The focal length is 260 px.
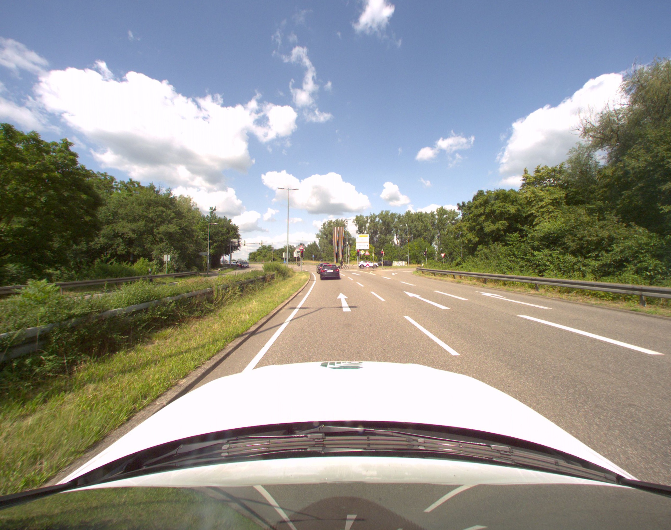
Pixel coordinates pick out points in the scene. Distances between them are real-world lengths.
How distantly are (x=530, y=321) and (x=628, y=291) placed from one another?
474 cm

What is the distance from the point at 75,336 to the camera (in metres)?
3.41

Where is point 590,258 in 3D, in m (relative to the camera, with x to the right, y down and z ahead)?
(13.18, -0.35, 13.20)

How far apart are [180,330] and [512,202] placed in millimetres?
33742

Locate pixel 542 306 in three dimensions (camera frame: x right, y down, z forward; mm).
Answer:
(6876, 1363, 8534)

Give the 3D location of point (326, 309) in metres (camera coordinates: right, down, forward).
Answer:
(-0.30, 1.43, 8.42)

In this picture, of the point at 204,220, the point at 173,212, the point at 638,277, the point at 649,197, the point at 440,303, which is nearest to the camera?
the point at 440,303

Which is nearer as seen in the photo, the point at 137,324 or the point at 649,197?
the point at 137,324

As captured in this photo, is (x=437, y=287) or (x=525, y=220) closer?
(x=437, y=287)

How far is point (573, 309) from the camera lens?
8.09m

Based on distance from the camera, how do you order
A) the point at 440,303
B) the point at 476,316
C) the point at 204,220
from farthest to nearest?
1. the point at 204,220
2. the point at 440,303
3. the point at 476,316

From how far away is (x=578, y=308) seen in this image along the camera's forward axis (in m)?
8.17

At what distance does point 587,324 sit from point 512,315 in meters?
1.48

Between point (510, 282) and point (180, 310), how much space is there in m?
16.1

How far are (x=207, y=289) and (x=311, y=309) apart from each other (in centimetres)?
316

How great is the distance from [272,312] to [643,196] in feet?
60.9

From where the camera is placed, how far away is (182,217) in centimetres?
3241

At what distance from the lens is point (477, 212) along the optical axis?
100ft

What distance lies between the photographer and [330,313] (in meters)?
7.82

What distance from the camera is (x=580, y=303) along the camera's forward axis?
29.9 feet

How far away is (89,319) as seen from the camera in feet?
12.1

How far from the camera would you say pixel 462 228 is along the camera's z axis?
3253 cm

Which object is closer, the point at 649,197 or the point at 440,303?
the point at 440,303
